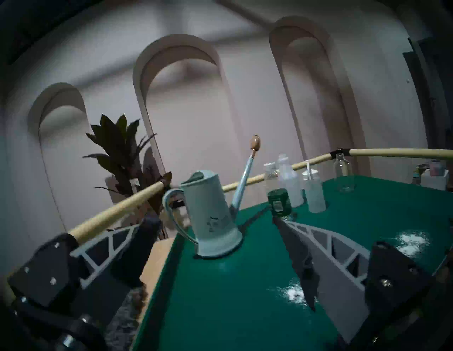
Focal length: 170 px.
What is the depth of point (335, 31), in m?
1.531
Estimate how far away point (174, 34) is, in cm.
137.8
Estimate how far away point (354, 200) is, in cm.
49.4
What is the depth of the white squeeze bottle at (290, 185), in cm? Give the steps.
Real size ≈ 19.3 cm
Edges: (280, 154), (297, 206)
Size in the image = sqrt((297 - 280)^2 + (206 - 154)^2) = 55 px
Distance = focal length * real size / size in the image = 170 * 19.3 / 55 = 59.7 cm
